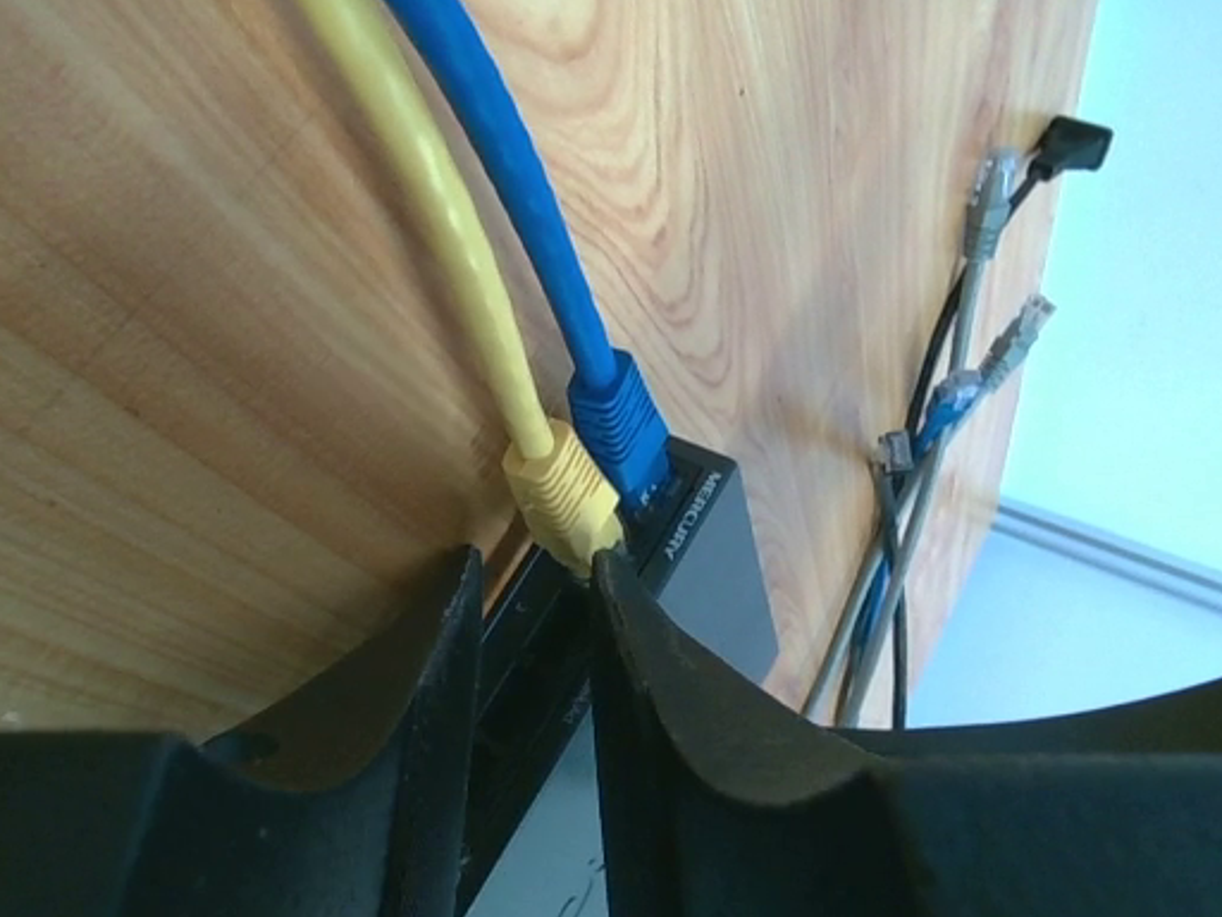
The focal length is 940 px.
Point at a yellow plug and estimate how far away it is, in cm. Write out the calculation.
Location: (566, 505)
Opposite edges: (527, 525), (600, 475)
Apparent size = √((600 - 527)² + (525 - 475)²) = 88 px
Real size ≈ 1.4 cm
Depth = focal length × real size / apparent size = 940 × 1.4 / 88 = 15.0 cm
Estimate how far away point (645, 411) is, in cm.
14.5
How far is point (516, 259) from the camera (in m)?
0.133
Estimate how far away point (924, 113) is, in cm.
26.9
